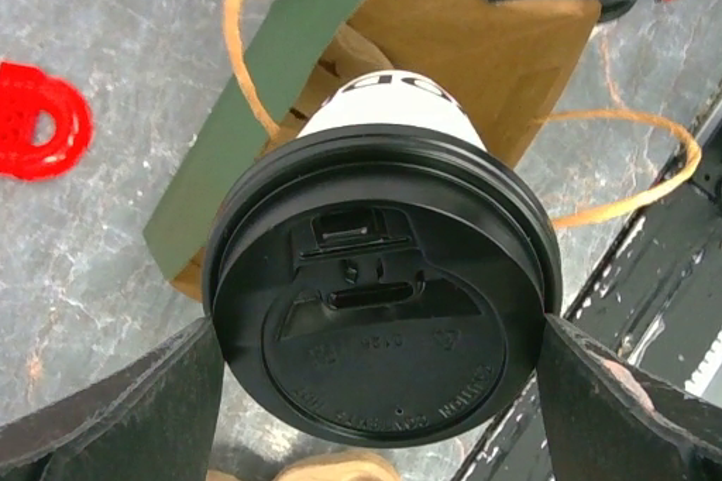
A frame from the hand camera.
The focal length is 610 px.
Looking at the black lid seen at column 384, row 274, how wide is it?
About 8.1 cm.
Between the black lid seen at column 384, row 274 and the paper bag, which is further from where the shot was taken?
The paper bag.
